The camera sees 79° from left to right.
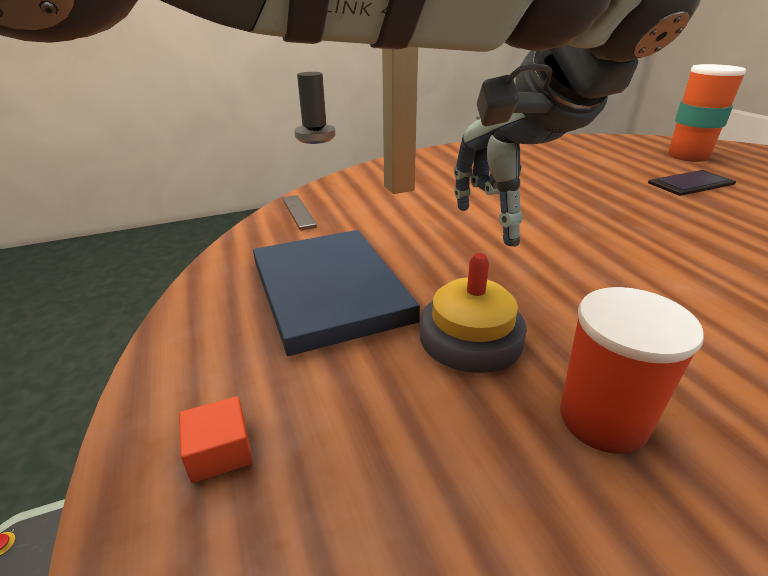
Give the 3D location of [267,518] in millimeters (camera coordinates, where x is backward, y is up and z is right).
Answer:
(-354, -175, -88)

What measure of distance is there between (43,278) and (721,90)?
2528mm

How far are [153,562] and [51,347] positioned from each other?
1.721 meters

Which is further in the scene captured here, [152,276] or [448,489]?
[152,276]

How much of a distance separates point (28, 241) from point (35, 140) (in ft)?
1.729

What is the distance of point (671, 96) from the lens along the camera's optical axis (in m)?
3.151

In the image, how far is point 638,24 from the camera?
25.0 cm

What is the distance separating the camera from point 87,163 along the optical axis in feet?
7.545

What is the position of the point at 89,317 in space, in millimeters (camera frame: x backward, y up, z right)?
(-1847, -117, -1166)

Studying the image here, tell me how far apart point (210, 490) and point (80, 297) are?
196.4cm

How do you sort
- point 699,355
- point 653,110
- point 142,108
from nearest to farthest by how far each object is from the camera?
point 699,355 → point 142,108 → point 653,110

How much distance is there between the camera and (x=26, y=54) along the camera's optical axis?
2.011 metres

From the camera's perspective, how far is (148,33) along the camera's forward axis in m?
2.132

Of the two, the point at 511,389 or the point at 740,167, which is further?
the point at 740,167

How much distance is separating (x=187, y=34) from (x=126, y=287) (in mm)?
1214

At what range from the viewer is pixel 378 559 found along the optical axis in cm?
32.7

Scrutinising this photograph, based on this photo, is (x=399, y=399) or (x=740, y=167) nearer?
(x=399, y=399)

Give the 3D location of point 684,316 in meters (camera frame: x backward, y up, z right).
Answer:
(-0.364, -0.022, 0.235)

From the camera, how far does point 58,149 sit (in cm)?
222.6

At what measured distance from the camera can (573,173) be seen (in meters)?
0.985

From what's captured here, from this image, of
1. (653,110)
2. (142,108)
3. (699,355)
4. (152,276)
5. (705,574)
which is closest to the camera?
(705,574)

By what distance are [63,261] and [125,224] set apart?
37.9cm

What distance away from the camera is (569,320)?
0.556m
